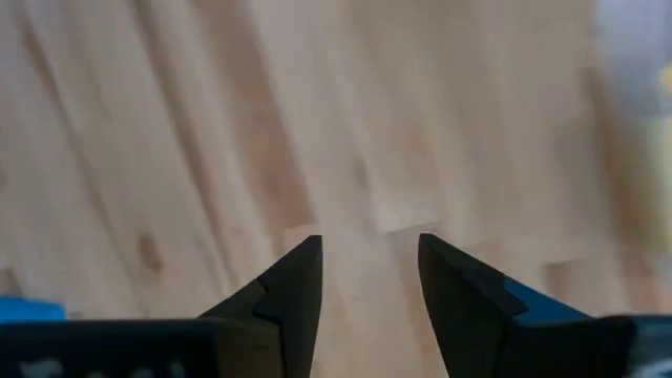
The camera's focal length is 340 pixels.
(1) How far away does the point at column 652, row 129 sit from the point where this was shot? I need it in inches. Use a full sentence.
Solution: In this image, the depth of the point at column 652, row 129 is roughly 7.5 in.
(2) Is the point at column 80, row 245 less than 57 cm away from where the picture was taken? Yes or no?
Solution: Yes.
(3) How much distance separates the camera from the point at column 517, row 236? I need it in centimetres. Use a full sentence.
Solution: From where the picture was taken, the point at column 517, row 236 is about 21.8 cm away.
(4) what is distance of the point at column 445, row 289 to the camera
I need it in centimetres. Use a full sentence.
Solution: From where the picture was taken, the point at column 445, row 289 is about 8.3 cm away.
